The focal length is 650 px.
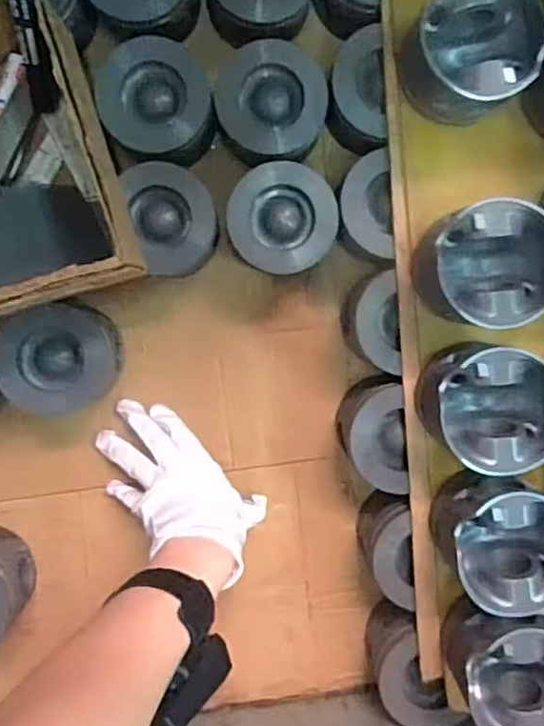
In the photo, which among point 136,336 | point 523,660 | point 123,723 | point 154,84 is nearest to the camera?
point 123,723

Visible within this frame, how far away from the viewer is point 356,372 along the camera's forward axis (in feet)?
1.99

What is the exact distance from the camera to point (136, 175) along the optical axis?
1.705ft

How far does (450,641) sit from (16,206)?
19.03 inches

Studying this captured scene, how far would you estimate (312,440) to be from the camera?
2.031 feet

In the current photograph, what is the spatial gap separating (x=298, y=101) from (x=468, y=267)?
0.631 feet

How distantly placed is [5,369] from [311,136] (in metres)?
0.31

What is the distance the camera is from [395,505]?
0.55 m

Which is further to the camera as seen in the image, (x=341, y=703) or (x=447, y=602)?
(x=341, y=703)

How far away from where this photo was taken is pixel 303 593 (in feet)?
2.07

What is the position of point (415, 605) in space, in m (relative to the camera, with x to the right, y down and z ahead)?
(0.120, 0.200, 0.542)

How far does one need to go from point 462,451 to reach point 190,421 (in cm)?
25.1

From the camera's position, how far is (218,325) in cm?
60.1

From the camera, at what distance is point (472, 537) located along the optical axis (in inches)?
19.69

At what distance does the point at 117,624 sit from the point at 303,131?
38.8 centimetres

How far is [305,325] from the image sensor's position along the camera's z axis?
602 millimetres

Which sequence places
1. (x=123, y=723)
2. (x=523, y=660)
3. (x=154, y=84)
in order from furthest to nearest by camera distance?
(x=154, y=84)
(x=523, y=660)
(x=123, y=723)

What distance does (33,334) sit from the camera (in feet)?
1.73

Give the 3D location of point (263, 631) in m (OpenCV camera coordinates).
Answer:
(-0.008, 0.253, 0.625)

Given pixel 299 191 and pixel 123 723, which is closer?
pixel 123 723

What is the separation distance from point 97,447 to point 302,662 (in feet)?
0.93

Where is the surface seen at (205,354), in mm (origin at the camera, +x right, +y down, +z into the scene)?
(-61, -8, 600)

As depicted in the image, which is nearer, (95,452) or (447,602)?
(447,602)
